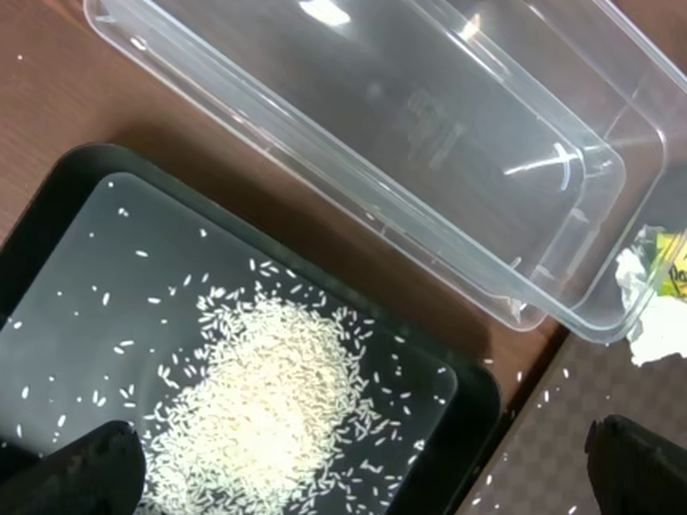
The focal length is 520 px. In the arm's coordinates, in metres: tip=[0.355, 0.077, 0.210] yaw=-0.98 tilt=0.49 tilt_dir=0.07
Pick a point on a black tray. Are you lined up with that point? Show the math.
Black tray: at (32, 335)
Spot straight below the gripper: (262, 308)
Gap right in the image ≈ -0.122 m
Gap up in the image ≈ -0.012 m
Image right, in the arm's axes = (cos(yaw), sin(yaw)) = (cos(-0.98), sin(-0.98)) = (0.557, -0.830)
Image up, in the arm's axes = (-sin(yaw), cos(yaw)) = (0.830, 0.557)
Move = gap right * image right + gap up * image up = -0.122 * (0.557, -0.830) + (-0.012) * (0.830, 0.557) = (-0.078, 0.095) m
Target = tip + move = (0.355, 0.077) + (-0.078, 0.095) = (0.277, 0.172) m
Length of the move = sqrt((-0.078)^2 + 0.095^2) = 0.123 m
Lined up (within 0.02 m)? 0.123 >= 0.02, so no
